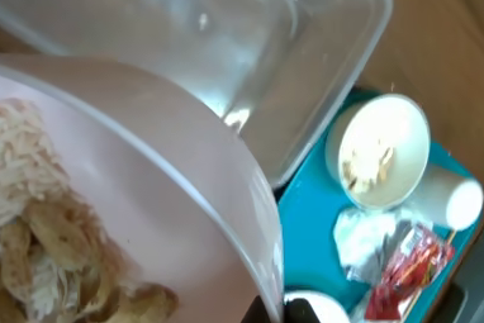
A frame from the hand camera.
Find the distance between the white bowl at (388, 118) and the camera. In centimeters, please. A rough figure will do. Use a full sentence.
From the lens, the white bowl at (388, 118) is about 44 centimeters away.

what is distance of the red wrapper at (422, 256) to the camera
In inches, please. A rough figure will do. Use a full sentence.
The red wrapper at (422, 256) lies at roughly 20 inches from the camera.

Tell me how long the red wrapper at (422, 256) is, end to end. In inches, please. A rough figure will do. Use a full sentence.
Tip to tip, the red wrapper at (422, 256) measures about 5 inches.

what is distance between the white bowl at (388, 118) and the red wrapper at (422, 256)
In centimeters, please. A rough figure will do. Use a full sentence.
The direct distance between the white bowl at (388, 118) and the red wrapper at (422, 256) works out to 18 centimeters.

